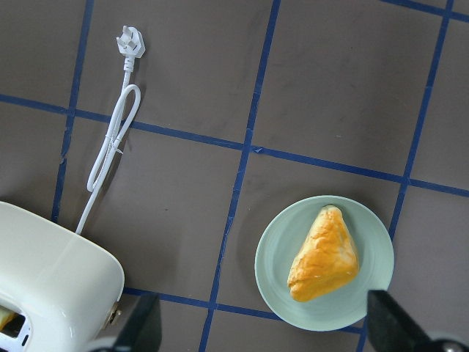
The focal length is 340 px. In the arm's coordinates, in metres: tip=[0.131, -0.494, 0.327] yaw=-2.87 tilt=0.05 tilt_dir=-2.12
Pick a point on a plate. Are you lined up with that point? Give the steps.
Plate: pixel (271, 264)
Going straight down, the gripper lands at: (237, 203)
Offset right in the picture ≈ 0.048 m
Offset up in the picture ≈ -0.089 m
Picture right, in the arm's axes = (cos(yaw), sin(yaw)) = (cos(-2.87), sin(-2.87)) = (-0.963, -0.268)
Picture up, in the arm's axes = (-sin(yaw), cos(yaw)) = (0.268, -0.963)
Move = offset right × picture right + offset up × picture up = 0.048 × (-0.963, -0.268) + (-0.089) × (0.268, -0.963) = (-0.070, 0.073) m
New position = tip + move = (0.131, -0.494) + (-0.070, 0.073) = (0.061, -0.421) m
Distance to move = √((-0.070)² + 0.073²) = 0.101 m
Lined up (within 0.02 m)? 0.101 ≥ 0.02, so no
